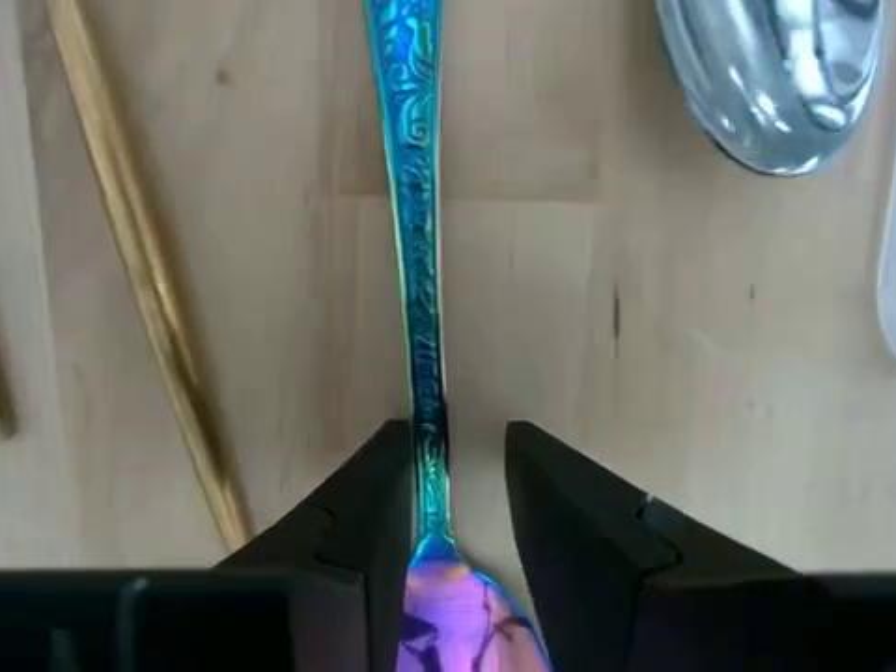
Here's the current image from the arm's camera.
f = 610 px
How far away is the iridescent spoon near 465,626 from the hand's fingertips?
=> About 3.1 centimeters.
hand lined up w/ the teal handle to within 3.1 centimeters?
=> No.
